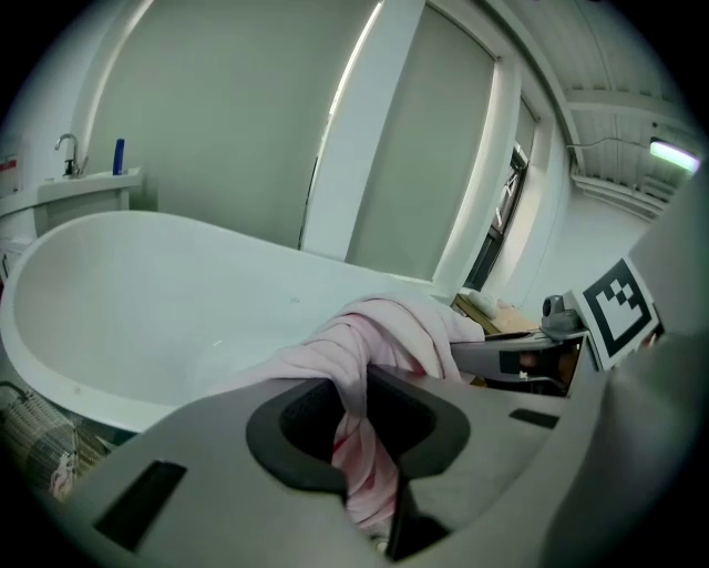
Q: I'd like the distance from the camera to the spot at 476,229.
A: 0.933 metres
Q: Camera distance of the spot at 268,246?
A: 0.626 metres
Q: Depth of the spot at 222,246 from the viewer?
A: 0.549 metres
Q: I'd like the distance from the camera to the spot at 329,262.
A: 0.737 metres
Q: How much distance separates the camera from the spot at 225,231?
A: 0.553 metres
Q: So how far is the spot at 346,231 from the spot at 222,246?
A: 0.520 metres
